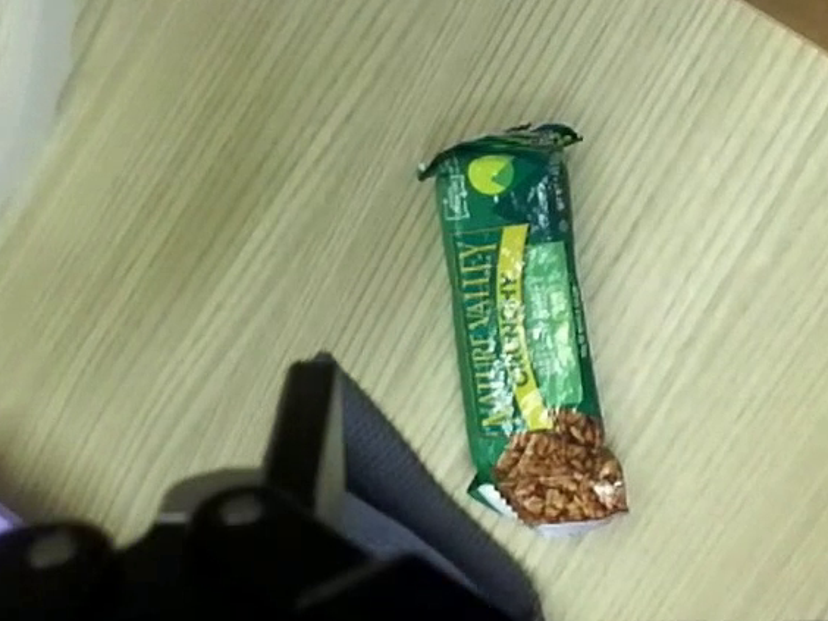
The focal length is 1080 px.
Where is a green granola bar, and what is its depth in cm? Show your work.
Position in the image: (523, 307)
Edge pixels: (498, 134), (547, 532)
Apparent size = √((547 − 498)² + (532 − 134)²) = 401 px
Actual size ≈ 13.1 cm
Depth = focal length × actual size / apparent size = 1080 × 13.1 / 401 = 35.3 cm
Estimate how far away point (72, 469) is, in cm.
37.5
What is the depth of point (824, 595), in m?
0.369
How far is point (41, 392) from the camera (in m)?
0.373
